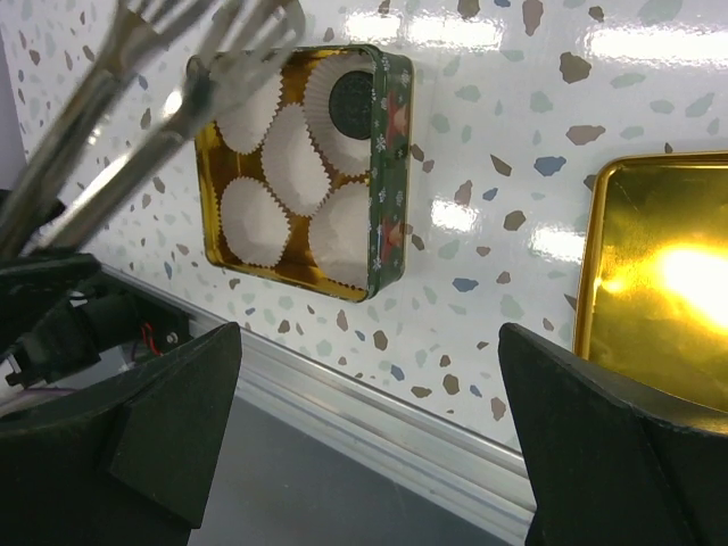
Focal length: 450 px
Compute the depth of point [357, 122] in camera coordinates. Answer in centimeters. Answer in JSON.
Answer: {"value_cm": 32.0}
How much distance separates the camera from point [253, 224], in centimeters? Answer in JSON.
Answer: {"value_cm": 39.0}
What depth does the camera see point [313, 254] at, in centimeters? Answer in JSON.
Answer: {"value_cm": 36.9}
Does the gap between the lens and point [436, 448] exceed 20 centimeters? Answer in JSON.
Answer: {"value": true}
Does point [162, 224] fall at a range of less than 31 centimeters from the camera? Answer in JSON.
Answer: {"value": false}
